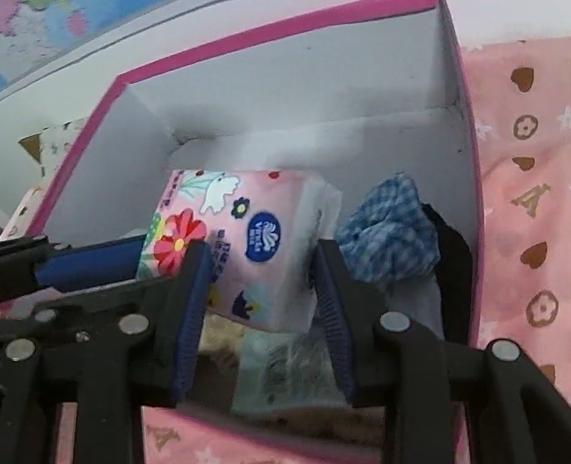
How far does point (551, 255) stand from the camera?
0.186m

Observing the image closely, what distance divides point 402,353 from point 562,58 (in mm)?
254

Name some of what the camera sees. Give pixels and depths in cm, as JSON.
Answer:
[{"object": "box", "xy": [274, 27], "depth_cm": 23.6}, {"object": "dark cloth", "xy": [451, 262], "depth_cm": 17.6}, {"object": "blue checked cloth", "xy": [390, 232], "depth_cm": 15.5}]

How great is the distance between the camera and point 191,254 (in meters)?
0.110

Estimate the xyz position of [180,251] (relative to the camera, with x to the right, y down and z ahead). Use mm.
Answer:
(-39, 8, 141)

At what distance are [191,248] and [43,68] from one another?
453mm

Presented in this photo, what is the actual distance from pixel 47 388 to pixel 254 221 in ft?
0.264

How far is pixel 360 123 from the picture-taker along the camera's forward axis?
297 mm

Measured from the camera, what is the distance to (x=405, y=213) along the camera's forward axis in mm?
168

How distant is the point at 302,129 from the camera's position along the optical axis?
323 millimetres

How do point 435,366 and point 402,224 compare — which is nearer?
point 435,366

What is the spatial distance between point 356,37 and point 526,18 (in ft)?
0.432

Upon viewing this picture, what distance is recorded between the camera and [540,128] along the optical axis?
0.230 meters

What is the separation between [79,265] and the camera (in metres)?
0.148

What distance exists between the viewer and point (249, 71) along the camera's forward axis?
27.8 centimetres

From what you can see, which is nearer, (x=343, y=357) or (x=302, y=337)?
(x=343, y=357)

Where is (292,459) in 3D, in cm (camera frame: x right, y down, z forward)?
(0.7, 13.7, 19.8)

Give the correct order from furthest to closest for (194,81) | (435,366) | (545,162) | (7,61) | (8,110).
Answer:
(8,110), (7,61), (194,81), (545,162), (435,366)
